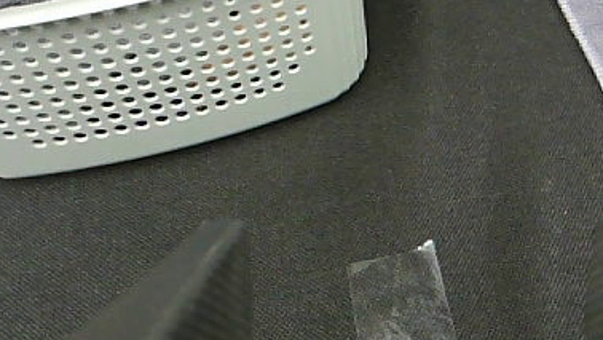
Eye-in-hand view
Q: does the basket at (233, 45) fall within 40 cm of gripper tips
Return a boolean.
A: true
